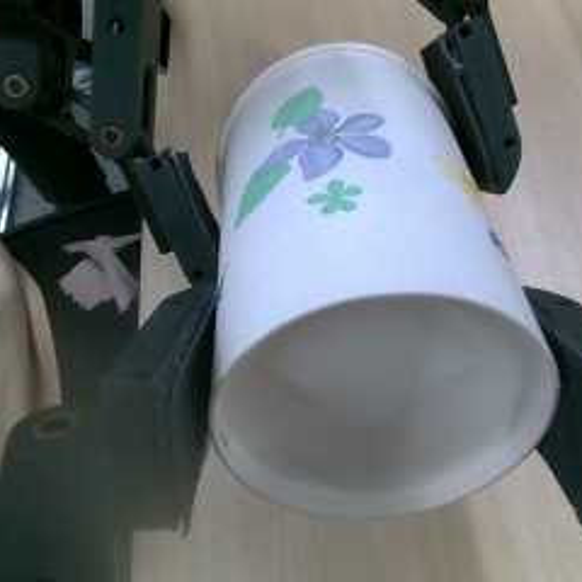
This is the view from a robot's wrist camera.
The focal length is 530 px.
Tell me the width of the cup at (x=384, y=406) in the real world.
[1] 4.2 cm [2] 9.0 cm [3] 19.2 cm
[1]
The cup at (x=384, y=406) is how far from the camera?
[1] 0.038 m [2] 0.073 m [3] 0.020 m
[2]
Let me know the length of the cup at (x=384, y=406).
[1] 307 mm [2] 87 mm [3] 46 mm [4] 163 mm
[2]
